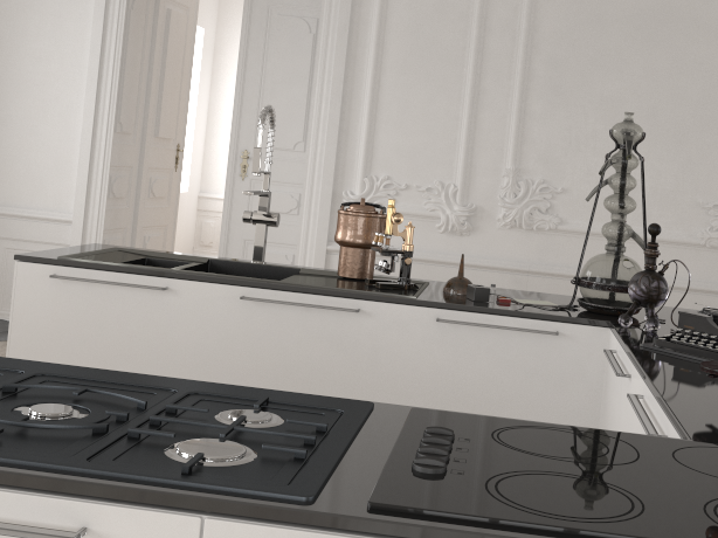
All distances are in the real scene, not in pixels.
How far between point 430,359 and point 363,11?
11.1ft

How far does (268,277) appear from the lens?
12.4 feet

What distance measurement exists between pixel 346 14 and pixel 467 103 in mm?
888

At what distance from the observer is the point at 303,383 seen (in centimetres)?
327

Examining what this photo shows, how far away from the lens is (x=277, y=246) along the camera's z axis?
6.84 m

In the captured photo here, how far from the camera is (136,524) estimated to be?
121cm

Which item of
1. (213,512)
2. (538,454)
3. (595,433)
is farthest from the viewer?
(595,433)

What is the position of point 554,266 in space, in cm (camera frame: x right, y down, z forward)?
(115, -2, 602)

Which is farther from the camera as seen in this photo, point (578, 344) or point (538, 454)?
point (578, 344)

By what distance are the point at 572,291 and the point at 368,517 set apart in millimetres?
4965

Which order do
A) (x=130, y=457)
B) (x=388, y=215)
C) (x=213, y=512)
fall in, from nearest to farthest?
(x=213, y=512) < (x=130, y=457) < (x=388, y=215)

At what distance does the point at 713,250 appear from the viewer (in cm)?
586

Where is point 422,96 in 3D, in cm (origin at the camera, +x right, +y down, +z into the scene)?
(38, -102, 605)

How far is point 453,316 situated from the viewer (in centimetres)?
318

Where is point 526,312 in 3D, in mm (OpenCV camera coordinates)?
(512, 133, 3149)

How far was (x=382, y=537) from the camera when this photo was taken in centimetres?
118

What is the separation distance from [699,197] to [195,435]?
496 cm

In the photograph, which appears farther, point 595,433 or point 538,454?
point 595,433

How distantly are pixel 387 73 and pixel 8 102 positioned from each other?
234cm

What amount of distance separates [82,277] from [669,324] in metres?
1.85

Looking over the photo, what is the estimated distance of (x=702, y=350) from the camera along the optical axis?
2515mm

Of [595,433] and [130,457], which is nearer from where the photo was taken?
[130,457]

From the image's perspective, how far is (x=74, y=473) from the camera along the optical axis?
49.2 inches
